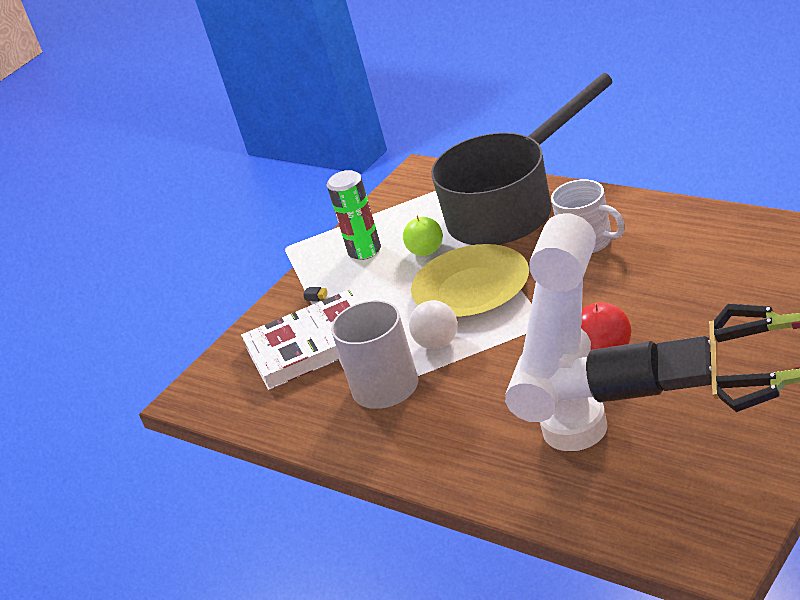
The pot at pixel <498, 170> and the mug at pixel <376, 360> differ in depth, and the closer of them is the mug.
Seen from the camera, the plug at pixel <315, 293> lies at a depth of 210 centimetres.
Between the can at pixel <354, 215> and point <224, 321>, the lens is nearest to the can at pixel <354, 215>.
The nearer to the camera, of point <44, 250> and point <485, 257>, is point <485, 257>.
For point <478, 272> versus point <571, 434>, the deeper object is point <478, 272>.
